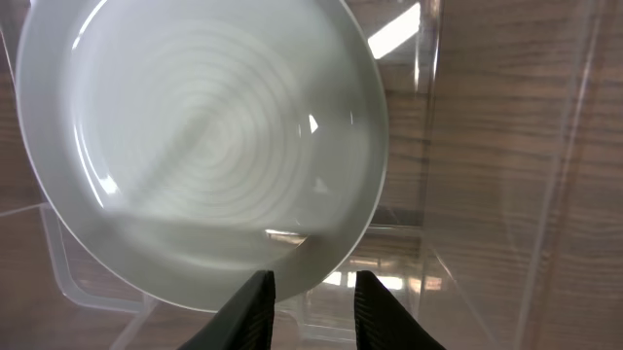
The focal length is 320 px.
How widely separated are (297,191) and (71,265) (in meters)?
0.184

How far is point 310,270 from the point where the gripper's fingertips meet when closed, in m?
0.081

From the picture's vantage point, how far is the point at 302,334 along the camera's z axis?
204 millimetres

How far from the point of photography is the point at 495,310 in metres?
0.176

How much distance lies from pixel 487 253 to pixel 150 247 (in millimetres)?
192

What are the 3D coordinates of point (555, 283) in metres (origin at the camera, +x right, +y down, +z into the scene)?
(0.131, 0.059, 0.167)

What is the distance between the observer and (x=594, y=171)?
0.490ft

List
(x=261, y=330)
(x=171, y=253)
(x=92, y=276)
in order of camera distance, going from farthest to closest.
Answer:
1. (x=92, y=276)
2. (x=171, y=253)
3. (x=261, y=330)

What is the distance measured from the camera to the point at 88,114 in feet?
0.553

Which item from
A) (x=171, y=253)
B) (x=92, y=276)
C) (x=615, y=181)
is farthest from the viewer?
(x=92, y=276)

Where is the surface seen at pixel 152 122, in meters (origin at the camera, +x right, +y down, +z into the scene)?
(-0.083, -0.028, 0.167)

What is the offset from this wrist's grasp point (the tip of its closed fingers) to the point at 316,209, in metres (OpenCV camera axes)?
(0.005, -0.015, 0.078)

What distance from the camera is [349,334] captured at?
19.8 cm

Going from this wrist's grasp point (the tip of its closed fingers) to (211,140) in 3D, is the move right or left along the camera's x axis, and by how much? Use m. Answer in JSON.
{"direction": "left", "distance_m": 0.052}

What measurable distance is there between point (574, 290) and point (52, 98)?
292mm

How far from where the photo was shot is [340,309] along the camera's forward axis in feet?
0.636

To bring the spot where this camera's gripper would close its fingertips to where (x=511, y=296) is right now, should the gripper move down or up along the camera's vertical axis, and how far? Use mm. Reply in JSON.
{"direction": "down", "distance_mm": 33}

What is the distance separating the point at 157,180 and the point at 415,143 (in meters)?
0.142

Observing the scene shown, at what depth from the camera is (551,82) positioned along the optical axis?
14.3 cm

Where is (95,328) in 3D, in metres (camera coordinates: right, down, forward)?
(-0.163, 0.118, 0.239)

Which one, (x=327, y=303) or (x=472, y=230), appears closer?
(x=472, y=230)

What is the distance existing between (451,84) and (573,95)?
0.054 meters

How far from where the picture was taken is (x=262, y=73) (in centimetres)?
15.8

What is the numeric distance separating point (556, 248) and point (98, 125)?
9.88 inches

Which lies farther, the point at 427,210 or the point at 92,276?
the point at 92,276

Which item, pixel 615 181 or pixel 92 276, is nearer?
pixel 615 181

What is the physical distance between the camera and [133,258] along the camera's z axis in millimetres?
185
